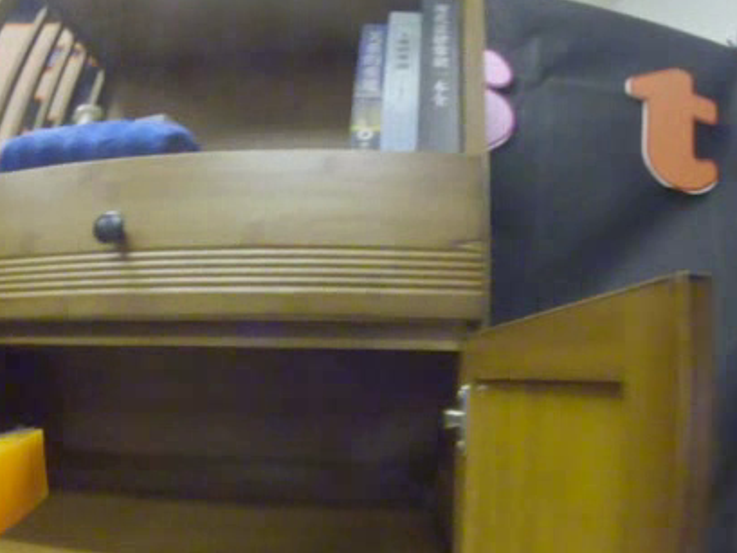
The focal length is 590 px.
Looking at this photo, what's the depth of the spot at (146, 314)?
A. 35.4 centimeters
B. 110.5 centimeters
C. 62.5 centimeters

A

Say the depth of the spot at (236, 40).
A. 51.9 centimeters
B. 75.6 centimeters
C. 110.1 centimeters

B

How far is the spot at (573, 263) from me, looking through this camera?
A. 190.3 centimeters
B. 123.6 centimeters
C. 52.2 centimeters
D. 80.3 centimeters

D

Guess how far the spot at (215, 112) is from the lens.
A. 35.0 centimeters
B. 156.2 centimeters
C. 73.9 centimeters
D. 16.6 centimeters

C

Please compute the straight-line distance between the spot at (555, 242) and the spot at (209, 456).
A. 57.6 centimeters
B. 27.6 centimeters

A

I want to know how far the spot at (555, 242) is from the camera.
A. 81.2 centimeters
B. 40.1 centimeters

A

Which has more distance from the camera: the spot at (209, 456) or the spot at (473, 51)?
A. the spot at (473, 51)
B. the spot at (209, 456)

B

